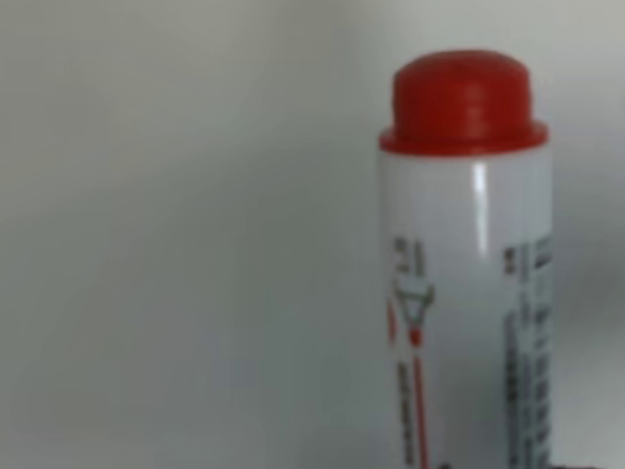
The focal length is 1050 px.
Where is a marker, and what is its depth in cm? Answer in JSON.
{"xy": [466, 184], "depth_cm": 9.0}
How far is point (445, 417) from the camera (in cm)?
9.7
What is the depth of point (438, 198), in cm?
9.1
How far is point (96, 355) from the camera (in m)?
0.157
